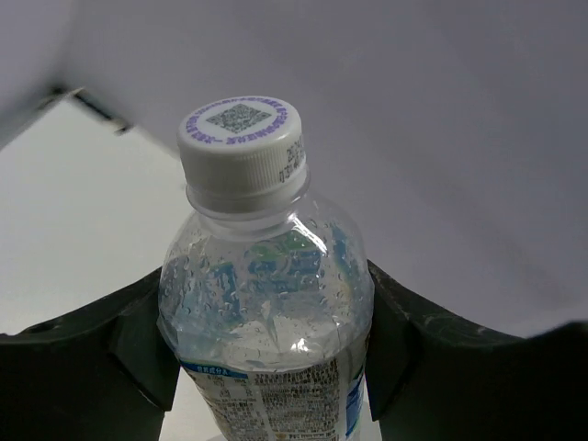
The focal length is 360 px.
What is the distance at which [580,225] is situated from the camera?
69.4cm

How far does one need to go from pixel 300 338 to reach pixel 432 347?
3.3 centimetres

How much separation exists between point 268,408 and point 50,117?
66.1 centimetres

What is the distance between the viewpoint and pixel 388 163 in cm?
68.5

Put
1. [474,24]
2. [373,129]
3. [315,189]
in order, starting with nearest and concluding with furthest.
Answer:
[474,24] → [373,129] → [315,189]

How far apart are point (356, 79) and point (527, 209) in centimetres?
42.6

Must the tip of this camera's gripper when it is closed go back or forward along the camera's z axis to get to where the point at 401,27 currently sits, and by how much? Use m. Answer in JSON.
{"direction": "forward", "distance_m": 0.358}

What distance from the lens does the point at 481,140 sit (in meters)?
0.612

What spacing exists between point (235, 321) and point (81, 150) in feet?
2.033

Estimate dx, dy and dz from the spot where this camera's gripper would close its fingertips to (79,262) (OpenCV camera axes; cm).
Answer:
(-29.7, 3.9, 37.1)

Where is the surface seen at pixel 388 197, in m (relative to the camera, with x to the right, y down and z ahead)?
(0.210, -0.054, 0.748)

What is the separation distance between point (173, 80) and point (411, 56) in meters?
0.408

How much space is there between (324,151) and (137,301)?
63.2cm

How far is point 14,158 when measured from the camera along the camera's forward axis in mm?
525

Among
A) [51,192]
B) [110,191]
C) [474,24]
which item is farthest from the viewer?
[110,191]

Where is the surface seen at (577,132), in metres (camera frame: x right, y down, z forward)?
(0.455, -0.143, 0.559)

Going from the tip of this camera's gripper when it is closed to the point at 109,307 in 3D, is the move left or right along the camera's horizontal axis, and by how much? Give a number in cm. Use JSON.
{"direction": "left", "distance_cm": 3.9}

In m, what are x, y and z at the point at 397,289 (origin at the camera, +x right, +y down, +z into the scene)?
(0.032, 0.019, 0.105)

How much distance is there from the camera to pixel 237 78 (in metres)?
0.623

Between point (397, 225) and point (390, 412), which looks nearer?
point (390, 412)

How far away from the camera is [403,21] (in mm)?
505

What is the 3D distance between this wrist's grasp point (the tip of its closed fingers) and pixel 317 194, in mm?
632

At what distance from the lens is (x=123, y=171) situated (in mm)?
629

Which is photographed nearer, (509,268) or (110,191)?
(110,191)

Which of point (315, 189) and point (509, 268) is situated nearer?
point (315, 189)

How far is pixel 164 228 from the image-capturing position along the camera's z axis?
63.3cm

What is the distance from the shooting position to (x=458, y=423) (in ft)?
0.204
